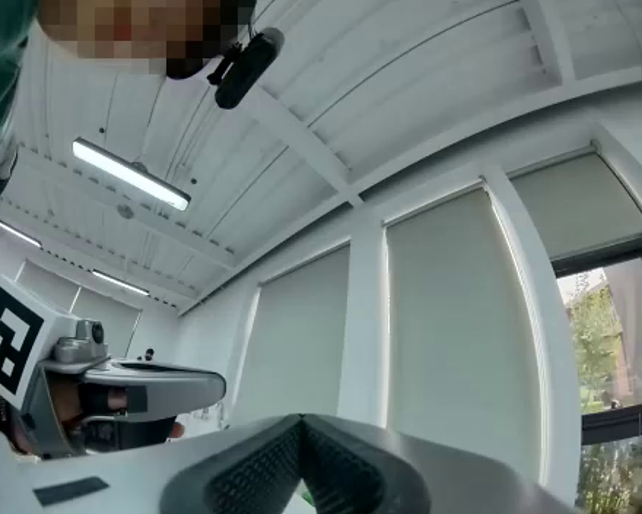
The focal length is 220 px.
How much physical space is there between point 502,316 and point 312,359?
122.6 centimetres

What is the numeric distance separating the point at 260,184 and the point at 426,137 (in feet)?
4.367

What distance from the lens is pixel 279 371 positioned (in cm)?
167.3

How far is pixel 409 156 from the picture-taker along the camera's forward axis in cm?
139.2

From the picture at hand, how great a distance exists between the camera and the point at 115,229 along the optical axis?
2.414 m

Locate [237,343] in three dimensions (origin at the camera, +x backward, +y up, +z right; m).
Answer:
(-2.196, -0.937, -0.930)

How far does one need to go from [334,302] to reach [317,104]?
138.1 cm

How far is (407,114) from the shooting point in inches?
52.28

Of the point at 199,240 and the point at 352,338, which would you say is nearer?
the point at 352,338

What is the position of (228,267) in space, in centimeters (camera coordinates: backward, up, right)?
(-270.7, -11.5, -118.7)

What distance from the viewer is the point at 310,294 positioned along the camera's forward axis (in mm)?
1912

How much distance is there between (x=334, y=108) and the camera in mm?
1369

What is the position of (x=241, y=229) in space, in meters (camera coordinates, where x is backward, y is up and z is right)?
(-2.393, 0.318, -0.875)

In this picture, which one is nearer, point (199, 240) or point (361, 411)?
point (361, 411)

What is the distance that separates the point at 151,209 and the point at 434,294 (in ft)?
9.402

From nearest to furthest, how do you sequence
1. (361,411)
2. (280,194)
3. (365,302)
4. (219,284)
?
(361,411)
(365,302)
(280,194)
(219,284)

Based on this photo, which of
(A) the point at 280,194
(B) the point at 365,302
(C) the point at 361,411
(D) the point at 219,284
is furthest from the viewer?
(D) the point at 219,284

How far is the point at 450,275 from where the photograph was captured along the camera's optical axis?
3.782ft

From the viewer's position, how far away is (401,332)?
1180 mm

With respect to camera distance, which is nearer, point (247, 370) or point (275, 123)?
point (275, 123)

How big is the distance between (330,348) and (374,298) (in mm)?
496

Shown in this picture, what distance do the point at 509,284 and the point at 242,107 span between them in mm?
1741

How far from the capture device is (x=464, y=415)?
2.366ft
